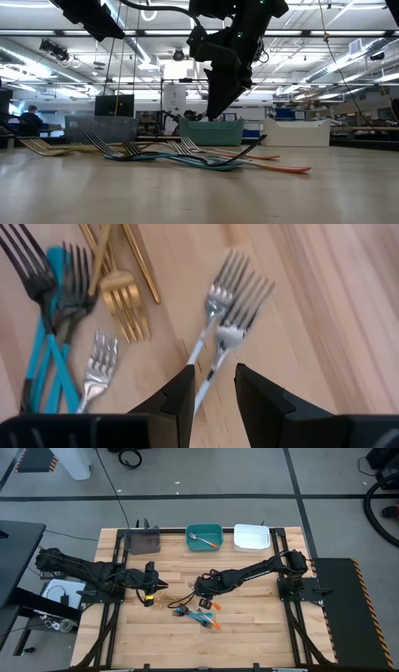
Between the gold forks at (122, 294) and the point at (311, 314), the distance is 6.4 inches.
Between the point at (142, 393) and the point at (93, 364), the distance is 1.8 inches.
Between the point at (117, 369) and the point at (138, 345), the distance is 1.0 inches.
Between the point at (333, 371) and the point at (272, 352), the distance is 2.2 inches.
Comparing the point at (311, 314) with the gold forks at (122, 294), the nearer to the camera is the gold forks at (122, 294).
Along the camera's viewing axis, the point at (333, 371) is 7.0 inches out.
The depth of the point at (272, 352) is 6.9 inches.
